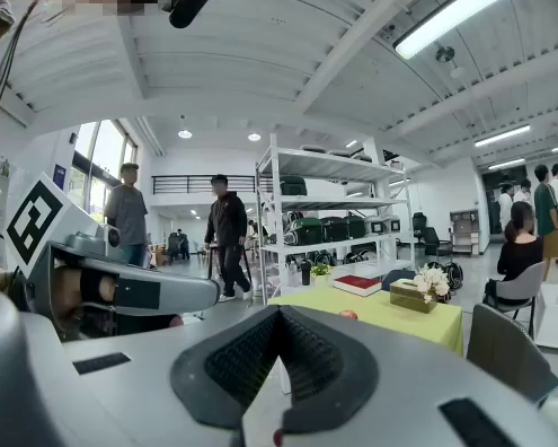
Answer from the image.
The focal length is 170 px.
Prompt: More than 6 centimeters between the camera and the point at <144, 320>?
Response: yes

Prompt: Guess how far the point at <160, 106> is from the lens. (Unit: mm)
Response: 1525 millimeters

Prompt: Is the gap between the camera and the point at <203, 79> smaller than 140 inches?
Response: yes

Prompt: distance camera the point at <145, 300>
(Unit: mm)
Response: 92 millimeters

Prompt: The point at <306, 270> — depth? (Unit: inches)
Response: 57.5 inches

